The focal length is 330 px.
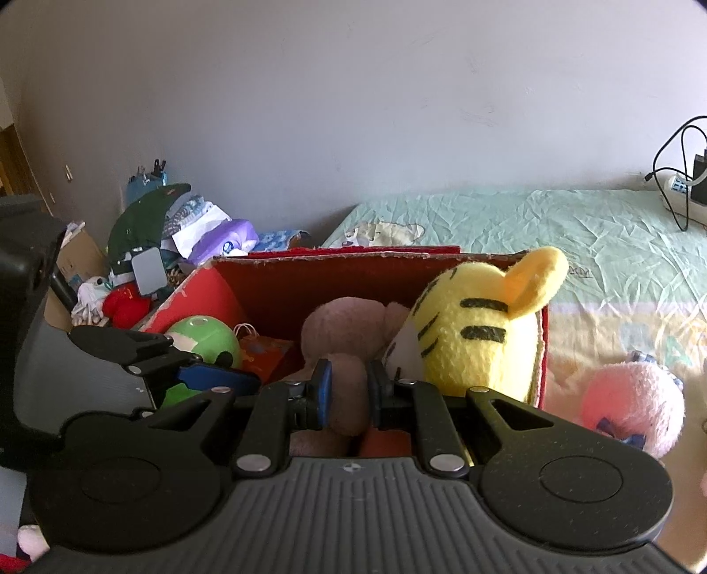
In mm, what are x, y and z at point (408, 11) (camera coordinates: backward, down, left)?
(-352, -409, -81)

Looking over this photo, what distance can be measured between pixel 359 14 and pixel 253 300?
453 mm

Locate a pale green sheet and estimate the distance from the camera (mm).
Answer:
(553, 220), 387 mm

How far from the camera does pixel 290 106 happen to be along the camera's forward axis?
1.735 ft

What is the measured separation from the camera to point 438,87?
0.424 metres

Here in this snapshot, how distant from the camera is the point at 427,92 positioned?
43.5 cm

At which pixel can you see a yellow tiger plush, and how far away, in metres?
[478, 330], 0.104 metres

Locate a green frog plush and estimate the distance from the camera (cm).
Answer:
(207, 340), 21.7 cm

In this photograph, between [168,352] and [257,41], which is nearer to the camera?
[168,352]

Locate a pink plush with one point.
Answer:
(628,406)

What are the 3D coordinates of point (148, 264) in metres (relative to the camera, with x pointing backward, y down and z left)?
(-0.495, -0.042, 0.360)

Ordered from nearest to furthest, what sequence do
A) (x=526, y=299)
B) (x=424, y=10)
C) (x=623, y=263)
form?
(x=526, y=299) < (x=623, y=263) < (x=424, y=10)

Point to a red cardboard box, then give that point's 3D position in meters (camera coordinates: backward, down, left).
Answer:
[273,282], at (-0.267, -0.005, 0.066)

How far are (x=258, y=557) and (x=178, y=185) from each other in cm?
76.1

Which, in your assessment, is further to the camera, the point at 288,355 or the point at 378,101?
the point at 378,101

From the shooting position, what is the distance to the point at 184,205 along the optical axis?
24.27 inches

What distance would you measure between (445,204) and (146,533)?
54.3 cm

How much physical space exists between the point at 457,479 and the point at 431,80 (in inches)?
20.48

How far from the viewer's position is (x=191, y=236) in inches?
22.36

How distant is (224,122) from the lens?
0.596 m

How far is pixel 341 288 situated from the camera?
9.31 inches

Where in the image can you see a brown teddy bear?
(345, 327)

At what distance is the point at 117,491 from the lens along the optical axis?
3.9cm
